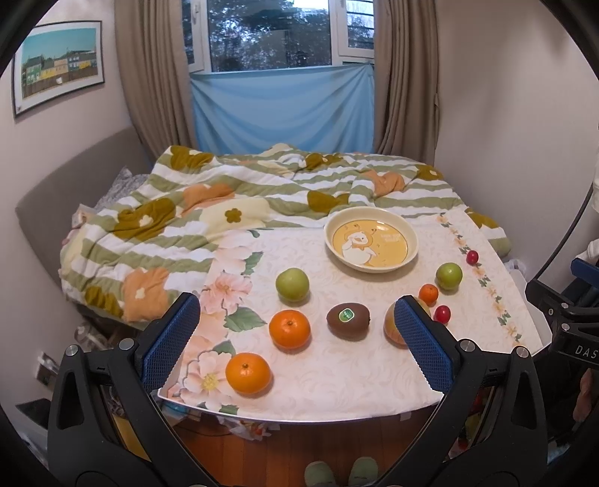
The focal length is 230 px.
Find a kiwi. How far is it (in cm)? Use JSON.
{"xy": [348, 321], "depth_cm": 30.1}
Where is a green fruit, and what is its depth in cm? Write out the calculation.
Pixel: (292, 284)
Endpoints: (275, 284), (309, 284)
Size in pixels = 309 - 275 = 34 px
True size: about 5.3 cm
Depth = focal length * true size / size in pixels = 230 * 5.3 / 34 = 35.9 cm
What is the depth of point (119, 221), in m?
0.775
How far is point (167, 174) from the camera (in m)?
1.048
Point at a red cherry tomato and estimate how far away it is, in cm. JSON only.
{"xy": [442, 313], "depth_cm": 30.1}
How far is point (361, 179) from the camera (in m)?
1.018
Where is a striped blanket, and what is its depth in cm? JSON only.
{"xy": [180, 232], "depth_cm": 85.3}
